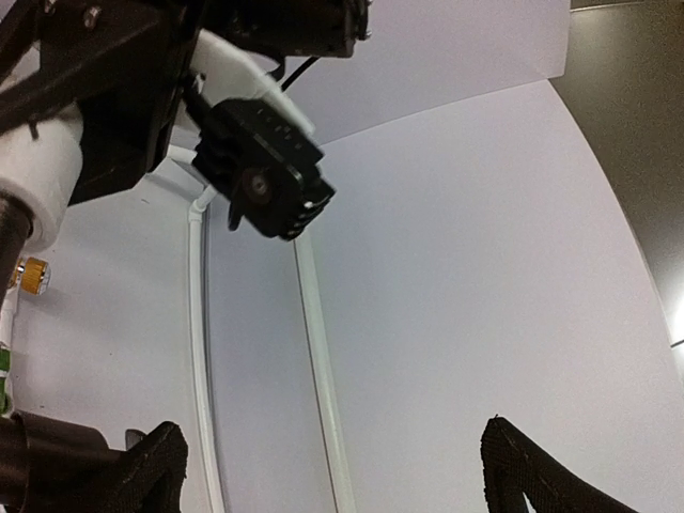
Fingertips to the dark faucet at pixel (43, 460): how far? About 3.0 inches
